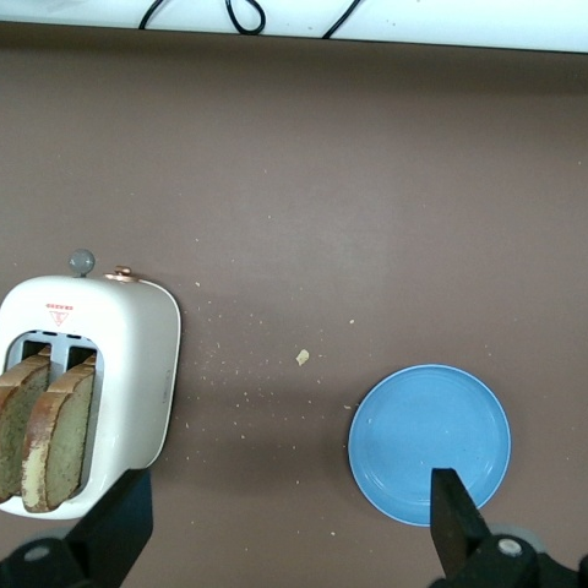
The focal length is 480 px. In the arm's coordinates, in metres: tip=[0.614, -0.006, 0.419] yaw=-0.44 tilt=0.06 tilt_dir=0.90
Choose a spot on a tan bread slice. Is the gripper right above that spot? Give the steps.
Tan bread slice: at (4, 404)
Where the gripper would land: (310, 339)
Gap right in the picture ≈ -0.236 m
Gap up in the picture ≈ -0.020 m
Picture right, in the arm's axes = (cos(yaw), sin(yaw)) = (cos(-0.44), sin(-0.44)) = (0.905, -0.426)
Picture up, in the arm's axes = (-sin(yaw), cos(yaw)) = (0.426, 0.905)
Move = gap right × picture right + gap up × picture up = -0.236 × (0.905, -0.426) + (-0.020) × (0.426, 0.905) = (-0.222, 0.082) m
Target = tip + move = (0.614, -0.006) + (-0.222, 0.082) = (0.392, 0.076) m
Distance to move = √((-0.222)² + 0.082²) = 0.237 m
Lined up (within 0.02 m)? 0.237 ≥ 0.02, so no
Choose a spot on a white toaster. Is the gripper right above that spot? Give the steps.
White toaster: at (118, 317)
Where the gripper would land: (310, 339)
Gap right in the picture ≈ -0.171 m
Gap up in the picture ≈ 0.042 m
Picture right, in the arm's axes = (cos(yaw), sin(yaw)) = (cos(-0.44), sin(-0.44)) = (0.905, -0.426)
Picture up, in the arm's axes = (-sin(yaw), cos(yaw)) = (0.426, 0.905)
Move = gap right × picture right + gap up × picture up = -0.171 × (0.905, -0.426) + 0.042 × (0.426, 0.905) = (-0.137, 0.111) m
Target = tip + move = (0.614, -0.006) + (-0.137, 0.111) = (0.477, 0.105) m
Distance to move = √((-0.137)² + 0.111²) = 0.176 m
Lined up (within 0.02 m)? 0.176 ≥ 0.02, so no
